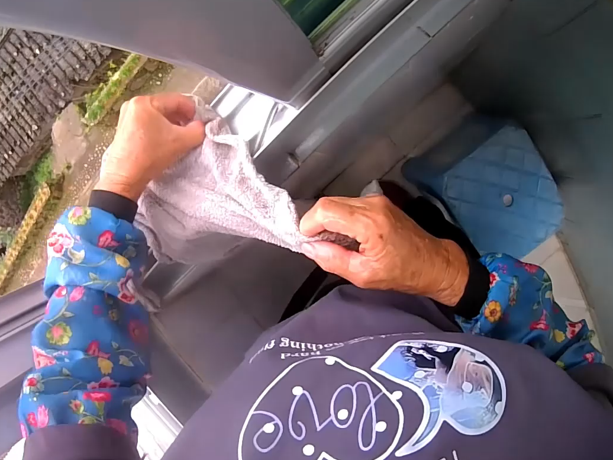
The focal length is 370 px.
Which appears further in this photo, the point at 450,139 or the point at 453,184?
the point at 450,139

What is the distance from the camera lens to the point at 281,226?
32.0cm

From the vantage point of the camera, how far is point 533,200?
0.688 meters

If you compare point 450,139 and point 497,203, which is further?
point 450,139

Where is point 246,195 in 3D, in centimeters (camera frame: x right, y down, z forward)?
(-5.3, -3.1, 32.8)

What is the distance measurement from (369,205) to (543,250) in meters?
1.021

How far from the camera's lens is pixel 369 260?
279mm

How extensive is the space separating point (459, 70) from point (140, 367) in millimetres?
1082

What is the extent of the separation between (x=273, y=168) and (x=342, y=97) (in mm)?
104

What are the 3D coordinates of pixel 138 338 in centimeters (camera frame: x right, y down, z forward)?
(-16.2, 10.5, 31.9)

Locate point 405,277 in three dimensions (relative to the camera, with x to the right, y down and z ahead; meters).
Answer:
(0.079, 0.035, 0.279)

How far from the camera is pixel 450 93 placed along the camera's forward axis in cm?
100.7

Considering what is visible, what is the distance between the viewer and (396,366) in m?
0.204

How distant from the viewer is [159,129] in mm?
318

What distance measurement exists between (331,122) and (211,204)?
151mm

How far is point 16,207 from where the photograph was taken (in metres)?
6.145

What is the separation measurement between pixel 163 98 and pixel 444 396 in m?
0.338

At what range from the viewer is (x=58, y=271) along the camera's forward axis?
25.8 cm

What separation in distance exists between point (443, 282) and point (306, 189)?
826 millimetres

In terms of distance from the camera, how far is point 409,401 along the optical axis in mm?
173
